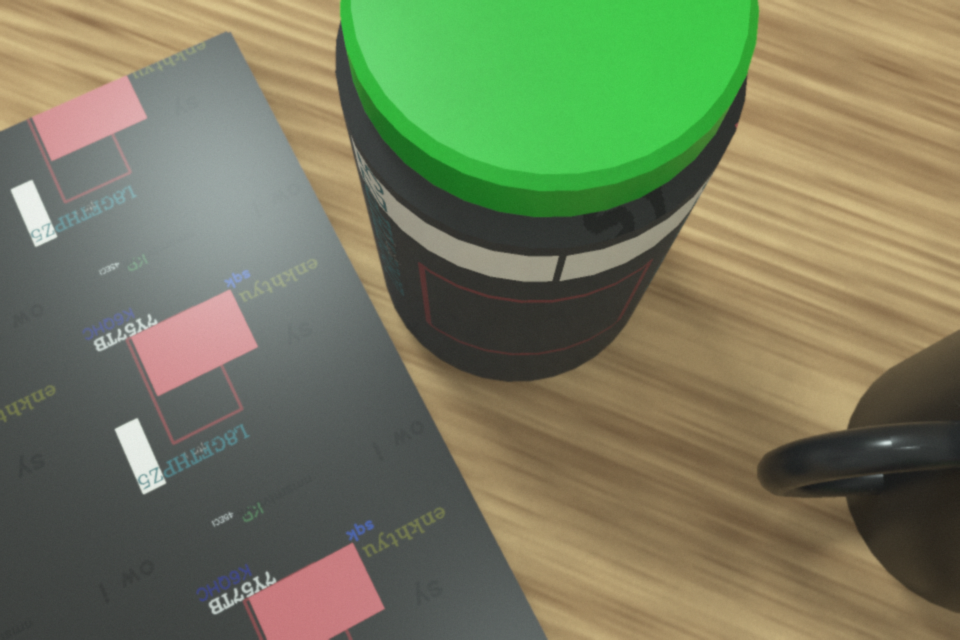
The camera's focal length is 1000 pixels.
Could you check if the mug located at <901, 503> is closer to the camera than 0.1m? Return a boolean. False
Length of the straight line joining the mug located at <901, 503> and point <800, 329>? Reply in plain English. Approximately 0.063m.
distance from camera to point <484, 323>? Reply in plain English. Looks like 0.225m.
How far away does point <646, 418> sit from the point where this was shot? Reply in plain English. 0.282m or so.
